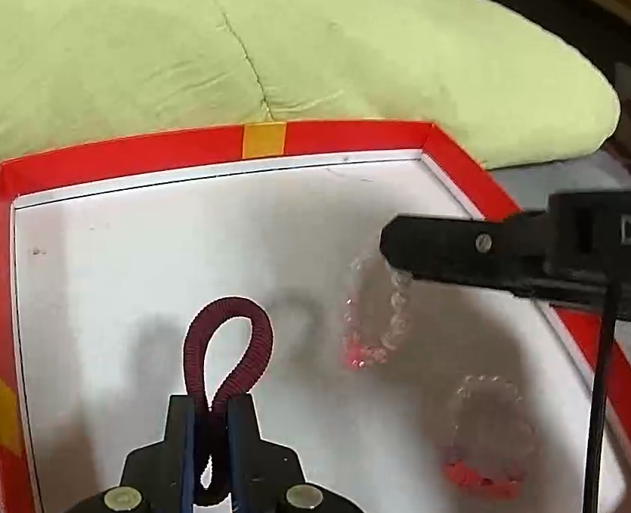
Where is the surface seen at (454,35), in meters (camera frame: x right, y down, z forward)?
(0.107, -0.156, 0.296)

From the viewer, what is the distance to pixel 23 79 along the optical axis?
0.557 feet

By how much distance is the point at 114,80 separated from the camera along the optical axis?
0.194m

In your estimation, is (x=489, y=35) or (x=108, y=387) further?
(x=489, y=35)

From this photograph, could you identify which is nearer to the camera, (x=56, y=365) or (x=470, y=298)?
(x=56, y=365)

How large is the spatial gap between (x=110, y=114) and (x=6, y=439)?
158 mm

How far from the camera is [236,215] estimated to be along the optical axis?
0.227 m

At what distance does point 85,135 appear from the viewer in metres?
0.202

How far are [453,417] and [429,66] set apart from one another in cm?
21.2

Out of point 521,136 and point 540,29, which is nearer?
point 521,136

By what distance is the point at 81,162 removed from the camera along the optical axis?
0.203 m

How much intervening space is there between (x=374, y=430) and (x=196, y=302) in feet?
0.292

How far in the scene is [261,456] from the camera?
0.088 meters

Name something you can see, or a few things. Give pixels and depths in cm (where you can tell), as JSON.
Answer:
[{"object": "light green pillow", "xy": [54, 35], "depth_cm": 16.7}, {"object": "clear bead bracelet", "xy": [378, 312]}, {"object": "red-rimmed box lid", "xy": [129, 153], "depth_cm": 21.4}]

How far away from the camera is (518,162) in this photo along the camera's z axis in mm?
370

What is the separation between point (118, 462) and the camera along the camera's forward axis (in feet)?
0.444

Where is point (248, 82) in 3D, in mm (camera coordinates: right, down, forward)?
(-32, -92, 231)
